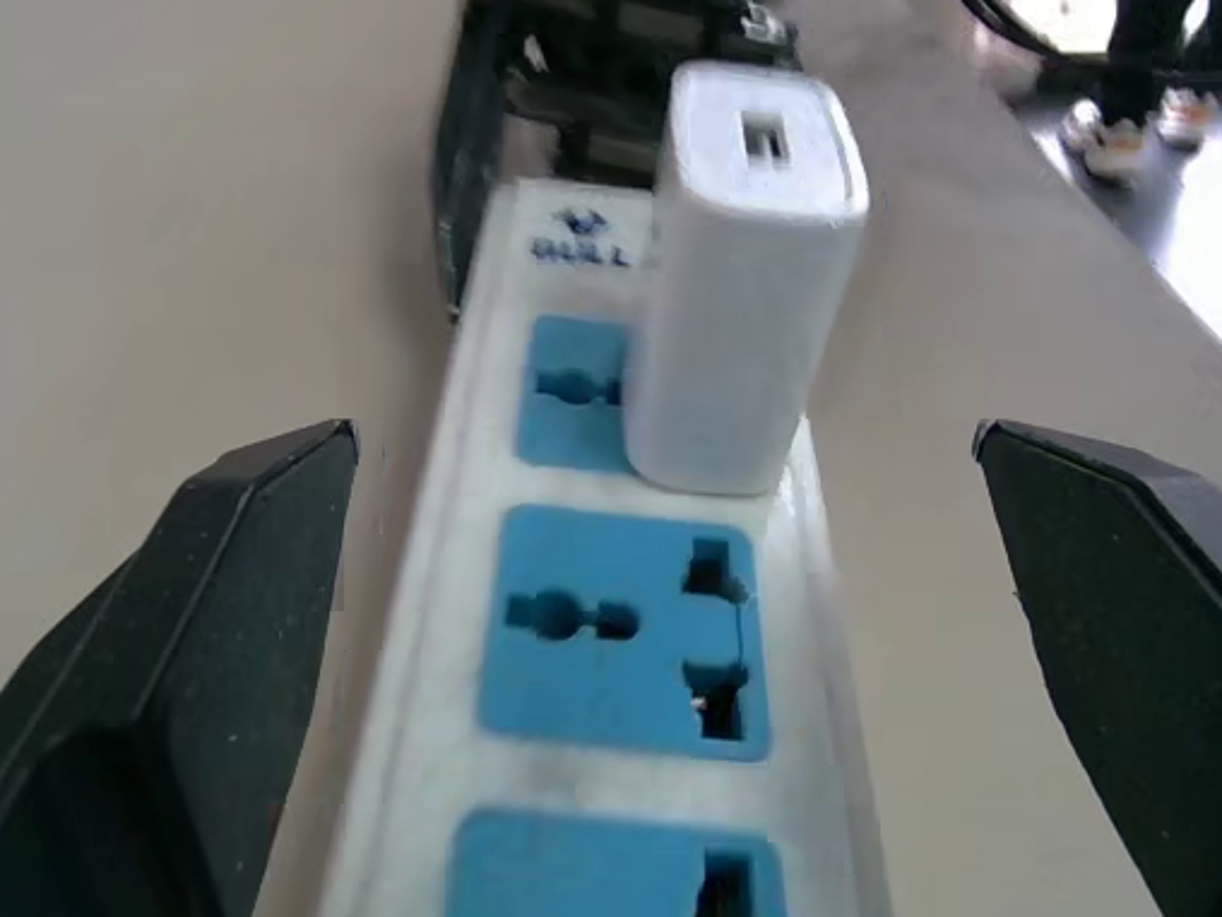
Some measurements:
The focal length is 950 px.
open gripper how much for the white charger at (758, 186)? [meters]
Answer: 0.024 m wide.
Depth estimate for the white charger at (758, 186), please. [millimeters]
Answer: I'd say 110 mm.
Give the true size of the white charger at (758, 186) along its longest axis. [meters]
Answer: close to 0.058 m
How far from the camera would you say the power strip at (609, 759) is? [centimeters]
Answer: The depth is 10.3 cm.
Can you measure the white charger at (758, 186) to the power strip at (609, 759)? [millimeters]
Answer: Roughly 66 mm.
